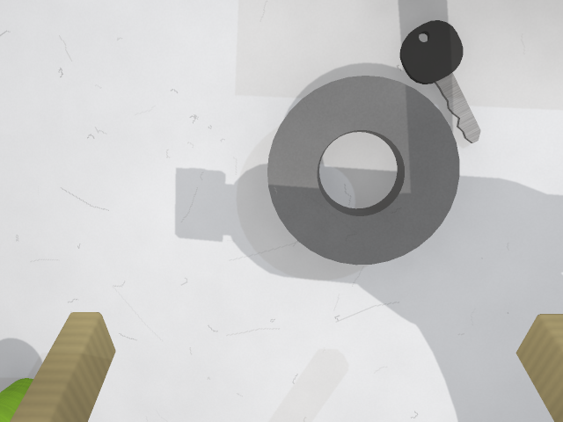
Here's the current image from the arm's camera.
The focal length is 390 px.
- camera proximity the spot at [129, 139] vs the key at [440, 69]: key at [440, 69]
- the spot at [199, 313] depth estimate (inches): 7
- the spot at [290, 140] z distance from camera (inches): 6
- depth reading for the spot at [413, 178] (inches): 6
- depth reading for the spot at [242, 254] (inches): 7
